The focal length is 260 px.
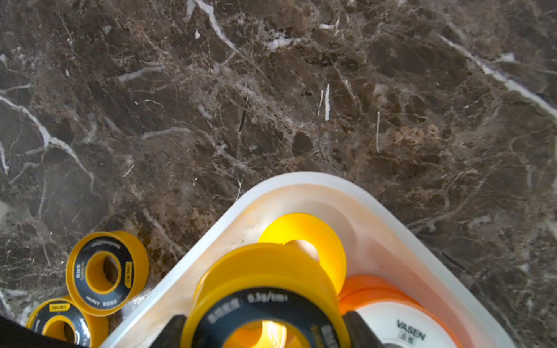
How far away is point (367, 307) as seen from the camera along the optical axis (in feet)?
0.444

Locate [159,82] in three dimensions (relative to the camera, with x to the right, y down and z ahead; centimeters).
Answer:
(-9.9, -7.0, 21.0)

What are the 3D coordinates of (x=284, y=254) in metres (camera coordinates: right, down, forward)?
(0.002, 0.025, 0.086)

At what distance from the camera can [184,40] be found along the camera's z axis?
212mm

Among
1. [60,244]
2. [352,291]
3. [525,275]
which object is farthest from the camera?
[60,244]

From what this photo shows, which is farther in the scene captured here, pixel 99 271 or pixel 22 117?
pixel 22 117

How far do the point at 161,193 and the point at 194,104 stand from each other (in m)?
0.072

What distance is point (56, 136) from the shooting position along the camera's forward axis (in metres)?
0.212

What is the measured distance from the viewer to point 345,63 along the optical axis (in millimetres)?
200

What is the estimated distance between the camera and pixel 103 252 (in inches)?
7.20

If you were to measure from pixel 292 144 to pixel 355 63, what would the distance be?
0.074 metres

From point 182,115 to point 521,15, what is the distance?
25.6 centimetres

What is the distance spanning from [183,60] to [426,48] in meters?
0.187

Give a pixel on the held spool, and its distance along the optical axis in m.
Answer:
(257,270), 0.077 m

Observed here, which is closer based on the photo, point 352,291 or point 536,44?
point 352,291

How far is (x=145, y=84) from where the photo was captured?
21.0cm

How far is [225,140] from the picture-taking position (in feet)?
0.659

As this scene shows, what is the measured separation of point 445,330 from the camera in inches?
5.12
